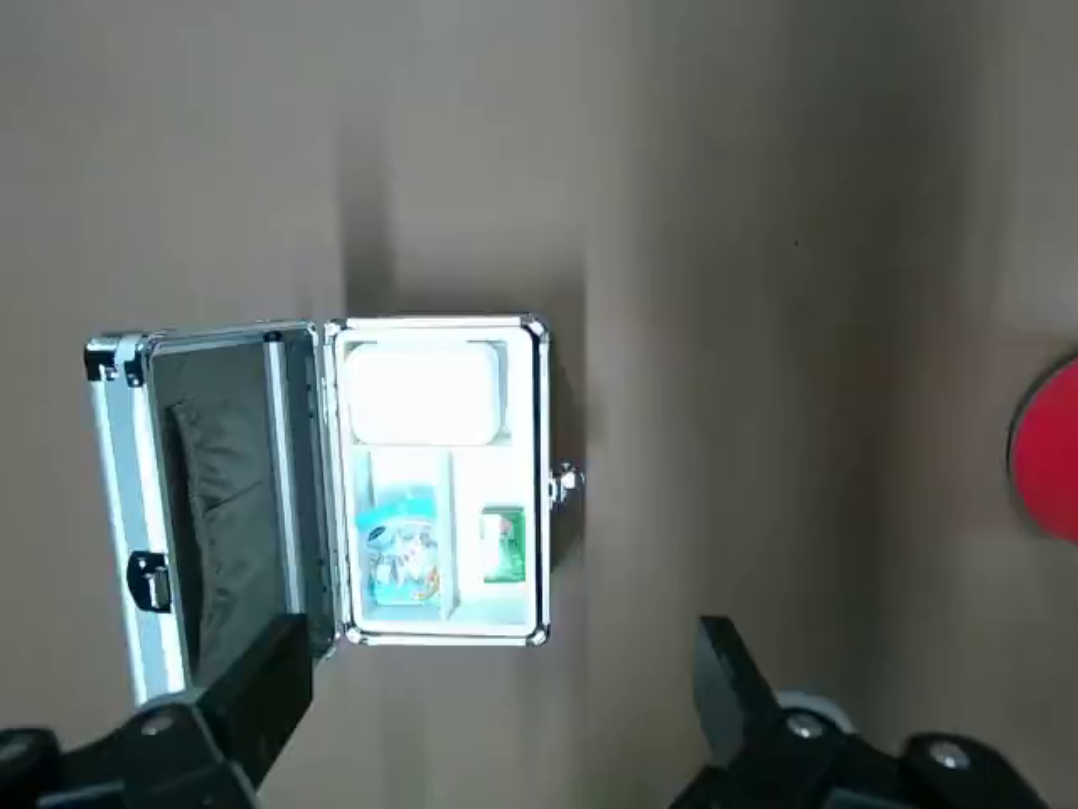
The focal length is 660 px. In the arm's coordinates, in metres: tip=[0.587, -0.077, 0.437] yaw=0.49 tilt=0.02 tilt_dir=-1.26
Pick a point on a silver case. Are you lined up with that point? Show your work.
Silver case: at (440, 482)
Spot straight below the gripper: (540, 414)
Offset right in the picture ≈ -0.080 m
Offset up in the picture ≈ -0.058 m
Picture right, in the arm's axes = (cos(yaw), sin(yaw)) = (cos(0.49), sin(0.49)) = (0.882, 0.471)
Picture up, in the arm's axes = (-sin(yaw), cos(yaw)) = (-0.471, 0.882)
Move = offset right · picture right + offset up · picture up = -0.080 · (0.882, 0.471) + (-0.058) · (-0.471, 0.882) = (-0.043, -0.089) m
New position = tip + move = (0.587, -0.077) + (-0.043, -0.089) = (0.544, -0.166) m
Distance to move = √((-0.043)² + (-0.089)²) = 0.099 m
Lined up (within 0.02 m)? 0.099 ≥ 0.02, so no
